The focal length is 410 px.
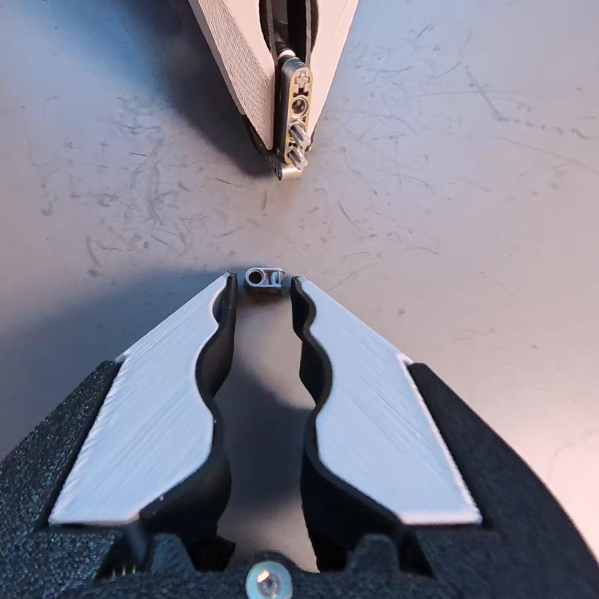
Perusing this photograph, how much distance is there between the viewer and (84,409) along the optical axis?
78 mm

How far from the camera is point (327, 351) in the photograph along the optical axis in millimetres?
100

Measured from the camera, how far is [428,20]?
0.202 meters

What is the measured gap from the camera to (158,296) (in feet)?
0.486

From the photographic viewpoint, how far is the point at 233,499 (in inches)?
5.23

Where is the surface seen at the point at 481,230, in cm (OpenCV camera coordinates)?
(7.3, -2.7, 17.6)

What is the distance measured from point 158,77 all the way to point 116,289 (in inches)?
3.67

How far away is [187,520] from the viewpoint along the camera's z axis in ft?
0.214

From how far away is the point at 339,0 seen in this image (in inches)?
5.47

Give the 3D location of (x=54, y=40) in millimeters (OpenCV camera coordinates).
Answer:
(-104, -108, 170)

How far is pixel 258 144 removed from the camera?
0.153m

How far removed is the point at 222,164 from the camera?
0.548ft

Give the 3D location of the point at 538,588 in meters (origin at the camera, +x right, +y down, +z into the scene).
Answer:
(0.032, 0.040, 0.056)
